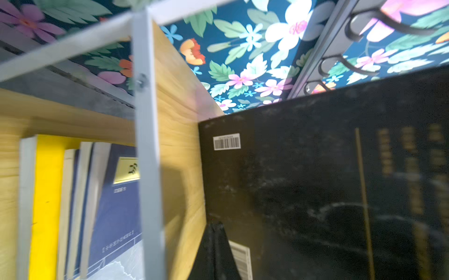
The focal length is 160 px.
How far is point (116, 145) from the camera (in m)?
0.18
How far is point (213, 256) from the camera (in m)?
0.07
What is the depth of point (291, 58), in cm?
30.8
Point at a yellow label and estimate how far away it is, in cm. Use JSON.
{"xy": [127, 172], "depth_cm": 20.3}
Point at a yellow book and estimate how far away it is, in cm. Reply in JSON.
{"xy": [41, 243], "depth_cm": 14.7}
